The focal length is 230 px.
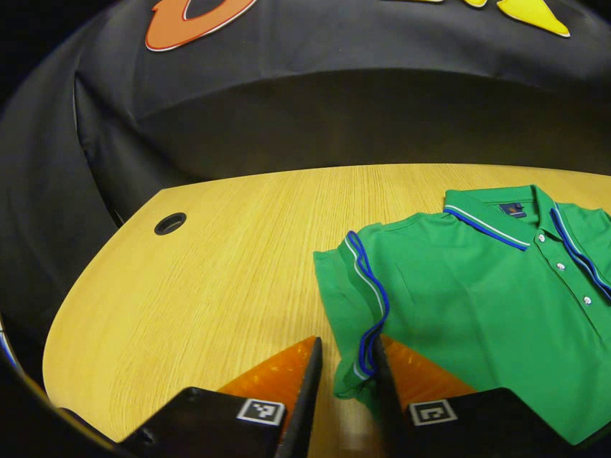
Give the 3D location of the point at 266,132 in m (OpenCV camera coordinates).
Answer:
(-0.055, -0.139, 0.269)

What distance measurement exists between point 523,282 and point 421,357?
11.8 cm

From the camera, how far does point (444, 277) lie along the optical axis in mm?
143

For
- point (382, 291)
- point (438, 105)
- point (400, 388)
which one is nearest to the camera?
point (400, 388)

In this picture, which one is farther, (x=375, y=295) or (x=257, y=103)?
(x=257, y=103)

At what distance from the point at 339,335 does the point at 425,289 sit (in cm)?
7.0

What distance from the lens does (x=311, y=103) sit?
0.779 feet

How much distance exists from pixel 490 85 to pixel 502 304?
0.306 meters

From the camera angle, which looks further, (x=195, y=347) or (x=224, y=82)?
(x=224, y=82)

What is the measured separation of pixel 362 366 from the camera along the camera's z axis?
10.7 cm

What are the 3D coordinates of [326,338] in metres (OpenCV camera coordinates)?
(0.011, 0.084, 0.140)

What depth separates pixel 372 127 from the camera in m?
0.251

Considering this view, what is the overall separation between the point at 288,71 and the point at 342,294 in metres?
0.273

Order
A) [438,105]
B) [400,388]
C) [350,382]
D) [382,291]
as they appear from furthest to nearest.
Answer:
[438,105], [382,291], [350,382], [400,388]

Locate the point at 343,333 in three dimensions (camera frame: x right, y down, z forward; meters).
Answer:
(0.022, 0.076, 0.132)

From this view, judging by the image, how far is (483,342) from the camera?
0.316 feet

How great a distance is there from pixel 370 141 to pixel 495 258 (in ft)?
0.699

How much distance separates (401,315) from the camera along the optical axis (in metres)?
0.131

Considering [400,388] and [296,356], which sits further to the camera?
[296,356]

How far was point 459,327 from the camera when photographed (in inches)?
4.38

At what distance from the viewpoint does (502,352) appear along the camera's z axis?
0.277 feet

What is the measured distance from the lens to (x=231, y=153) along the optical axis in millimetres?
294

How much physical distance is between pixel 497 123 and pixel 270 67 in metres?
0.314
